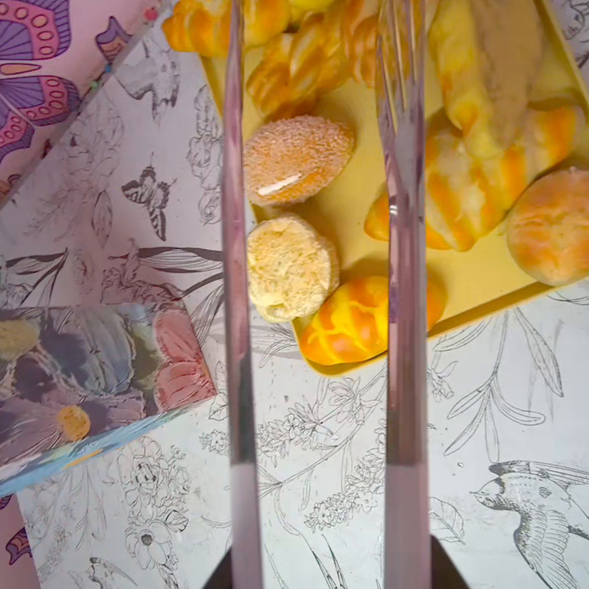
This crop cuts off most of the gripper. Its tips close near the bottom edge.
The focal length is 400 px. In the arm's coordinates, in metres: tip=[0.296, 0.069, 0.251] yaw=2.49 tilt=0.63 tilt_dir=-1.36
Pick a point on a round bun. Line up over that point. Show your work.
Round bun: pixel (568, 219)
Going straight down, the gripper lands at: (490, 384)
Error right in the picture: about 0.046 m
Error up in the picture: about 0.105 m
Picture right, in the arm's axes = (cos(yaw), sin(yaw)) = (cos(2.49), sin(2.49)) = (-0.795, 0.606)
Picture up, in the arm's axes = (-sin(yaw), cos(yaw)) = (-0.606, -0.795)
Move = error right * picture right + error up * picture up = 0.046 * (-0.795, 0.606) + 0.105 * (-0.606, -0.795) = (-0.100, -0.056) m
New position = tip + move = (0.296, 0.069) + (-0.100, -0.056) = (0.196, 0.013) m
Length of the move = sqrt((-0.100)^2 + (-0.056)^2) = 0.115 m
Already lined up (within 0.02 m)? 0.115 >= 0.02, so no
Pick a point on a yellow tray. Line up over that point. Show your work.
Yellow tray: pixel (482, 278)
Going straight down, the gripper lands at: (490, 384)
Error right in the picture: about -0.008 m
Error up in the picture: about 0.075 m
Picture right, in the arm's axes = (cos(yaw), sin(yaw)) = (cos(2.49), sin(2.49)) = (-0.795, 0.606)
Picture up, in the arm's axes = (-sin(yaw), cos(yaw)) = (-0.606, -0.795)
Move = error right * picture right + error up * picture up = -0.008 * (-0.795, 0.606) + 0.075 * (-0.606, -0.795) = (-0.039, -0.064) m
New position = tip + move = (0.296, 0.069) + (-0.039, -0.064) = (0.257, 0.005) m
Length of the move = sqrt((-0.039)^2 + (-0.064)^2) = 0.075 m
Already lined up (within 0.02 m)? 0.075 >= 0.02, so no
